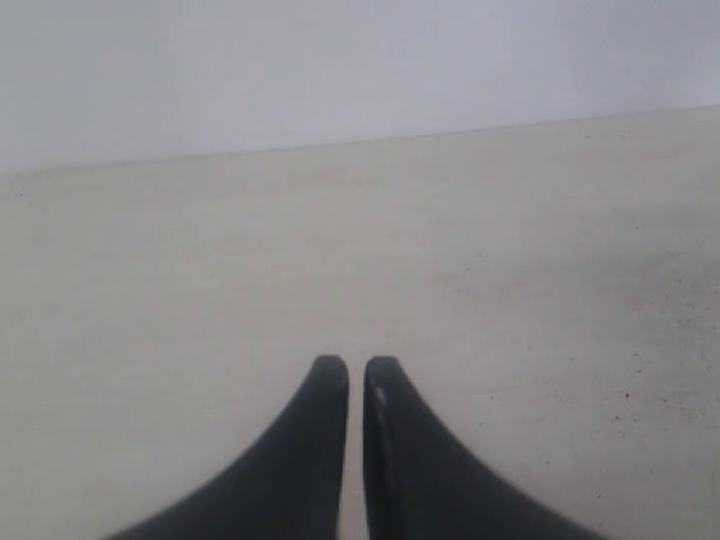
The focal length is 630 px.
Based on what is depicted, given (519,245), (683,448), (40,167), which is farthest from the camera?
(40,167)

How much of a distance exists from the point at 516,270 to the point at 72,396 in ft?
0.986

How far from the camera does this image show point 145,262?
1.668ft

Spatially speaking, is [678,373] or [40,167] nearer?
[678,373]

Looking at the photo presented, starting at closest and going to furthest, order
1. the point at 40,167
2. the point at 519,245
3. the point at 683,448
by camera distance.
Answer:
the point at 683,448
the point at 519,245
the point at 40,167

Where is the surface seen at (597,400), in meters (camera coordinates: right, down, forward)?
(0.127, 0.070, 0.338)

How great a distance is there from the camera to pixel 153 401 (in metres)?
0.377

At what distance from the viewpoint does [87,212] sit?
59.5 cm

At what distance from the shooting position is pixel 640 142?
1.922ft

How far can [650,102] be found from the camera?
2.058ft

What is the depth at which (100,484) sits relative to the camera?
1.087 ft

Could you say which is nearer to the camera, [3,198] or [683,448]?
[683,448]

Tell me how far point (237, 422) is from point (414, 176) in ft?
1.015

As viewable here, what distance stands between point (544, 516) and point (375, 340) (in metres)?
0.329

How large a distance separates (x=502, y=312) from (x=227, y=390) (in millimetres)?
179

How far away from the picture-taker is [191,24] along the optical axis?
58.5cm

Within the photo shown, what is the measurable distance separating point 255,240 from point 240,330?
11.5 centimetres

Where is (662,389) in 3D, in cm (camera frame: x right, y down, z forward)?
(16.2, 6.4, 33.9)

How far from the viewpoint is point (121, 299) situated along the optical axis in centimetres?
46.8

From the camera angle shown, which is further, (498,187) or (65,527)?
(498,187)

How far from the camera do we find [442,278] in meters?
0.445

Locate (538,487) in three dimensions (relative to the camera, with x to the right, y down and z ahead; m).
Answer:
(0.084, 0.102, 0.299)

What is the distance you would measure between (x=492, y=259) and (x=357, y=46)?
267 millimetres
